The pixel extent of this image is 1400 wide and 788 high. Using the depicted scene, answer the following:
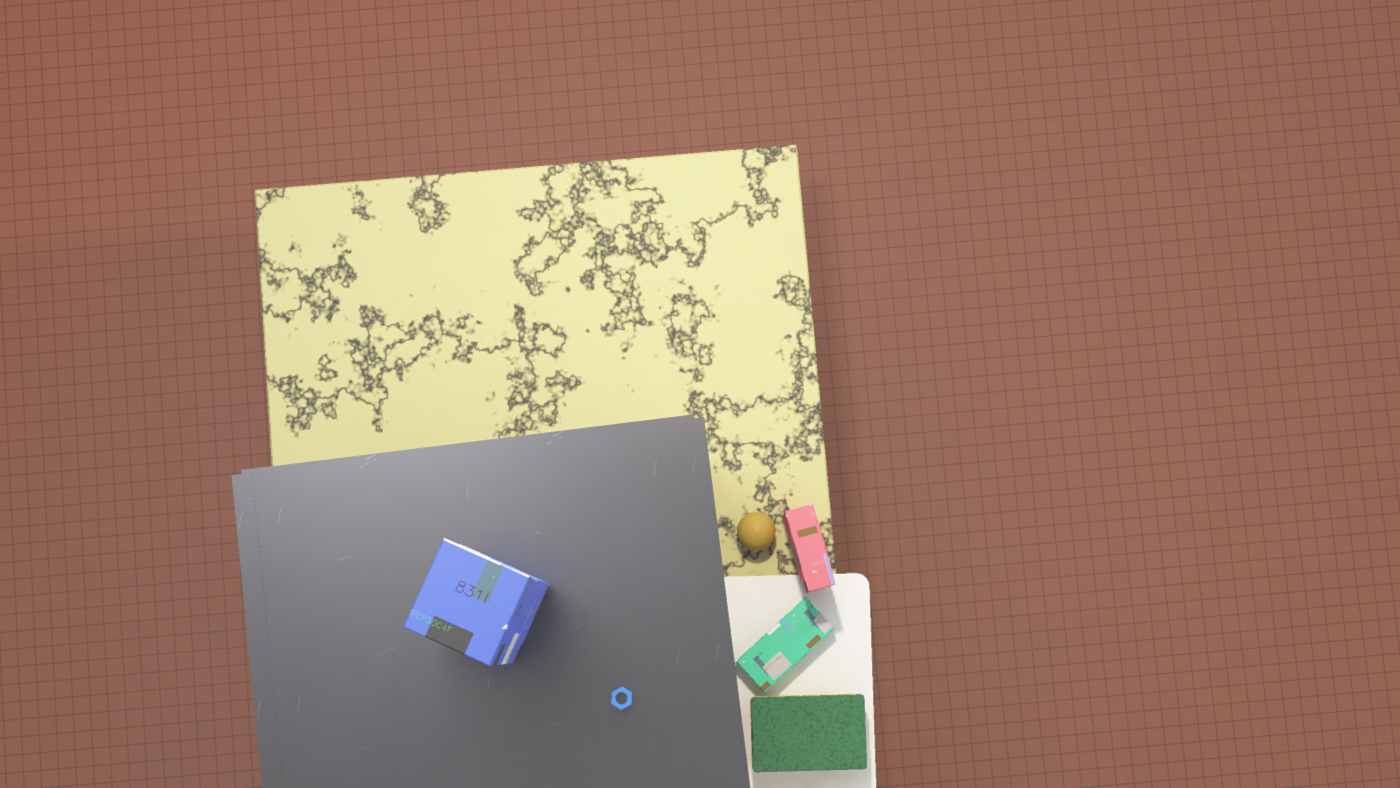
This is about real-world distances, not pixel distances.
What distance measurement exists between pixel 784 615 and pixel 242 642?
3.682 ft

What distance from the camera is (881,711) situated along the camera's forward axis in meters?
2.943

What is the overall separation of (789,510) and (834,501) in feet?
3.044

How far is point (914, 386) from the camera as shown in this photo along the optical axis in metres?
2.998

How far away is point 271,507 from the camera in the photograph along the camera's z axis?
68.02 inches

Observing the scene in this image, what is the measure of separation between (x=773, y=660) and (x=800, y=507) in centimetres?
16.3

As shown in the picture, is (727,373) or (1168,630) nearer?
(727,373)

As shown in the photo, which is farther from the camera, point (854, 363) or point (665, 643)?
point (854, 363)

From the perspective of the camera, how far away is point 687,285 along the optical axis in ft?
7.090

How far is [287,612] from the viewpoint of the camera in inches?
67.61

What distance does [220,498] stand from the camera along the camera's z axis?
9.774ft

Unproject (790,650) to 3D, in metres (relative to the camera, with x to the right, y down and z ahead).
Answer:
(0.092, 0.260, 2.095)

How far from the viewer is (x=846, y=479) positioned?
298.2 centimetres

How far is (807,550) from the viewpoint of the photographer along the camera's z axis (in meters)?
2.052

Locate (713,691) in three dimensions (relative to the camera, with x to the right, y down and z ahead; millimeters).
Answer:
(11, 246, 1710)

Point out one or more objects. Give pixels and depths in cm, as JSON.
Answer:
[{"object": "ball", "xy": [756, 531], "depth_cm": 209.1}]

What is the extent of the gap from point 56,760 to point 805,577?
4.563ft

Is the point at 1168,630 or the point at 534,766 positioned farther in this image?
the point at 1168,630
